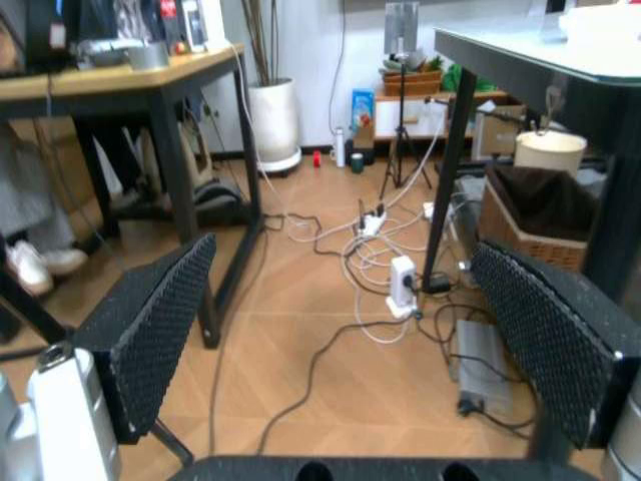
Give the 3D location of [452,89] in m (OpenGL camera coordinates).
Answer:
(0.895, 0.764, -2.175)

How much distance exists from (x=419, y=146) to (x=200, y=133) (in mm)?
1534

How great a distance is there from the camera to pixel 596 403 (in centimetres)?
6.9

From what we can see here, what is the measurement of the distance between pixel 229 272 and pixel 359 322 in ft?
1.92

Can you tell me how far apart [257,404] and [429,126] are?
5.916 feet

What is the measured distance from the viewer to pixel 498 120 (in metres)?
1.96

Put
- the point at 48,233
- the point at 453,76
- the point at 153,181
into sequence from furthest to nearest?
the point at 453,76
the point at 153,181
the point at 48,233

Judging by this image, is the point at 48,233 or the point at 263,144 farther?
the point at 263,144

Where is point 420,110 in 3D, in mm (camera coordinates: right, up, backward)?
(679, 657, -2175)

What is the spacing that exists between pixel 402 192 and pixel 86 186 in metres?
2.30

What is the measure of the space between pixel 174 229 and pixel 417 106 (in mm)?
1663

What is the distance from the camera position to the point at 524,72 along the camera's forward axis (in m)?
0.37

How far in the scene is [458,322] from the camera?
1136mm

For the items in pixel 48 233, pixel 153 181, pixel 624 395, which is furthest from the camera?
pixel 153 181

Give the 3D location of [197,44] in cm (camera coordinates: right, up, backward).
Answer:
(-48.2, 58.3, -127.5)

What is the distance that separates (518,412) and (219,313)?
40.35 inches

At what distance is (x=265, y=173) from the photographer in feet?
7.93

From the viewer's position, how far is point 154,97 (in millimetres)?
889

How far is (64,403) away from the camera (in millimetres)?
64

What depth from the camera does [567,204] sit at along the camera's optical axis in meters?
1.22

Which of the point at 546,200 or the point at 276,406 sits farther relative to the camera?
the point at 546,200

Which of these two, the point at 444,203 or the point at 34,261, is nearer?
the point at 444,203

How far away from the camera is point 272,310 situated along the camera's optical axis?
4.393ft
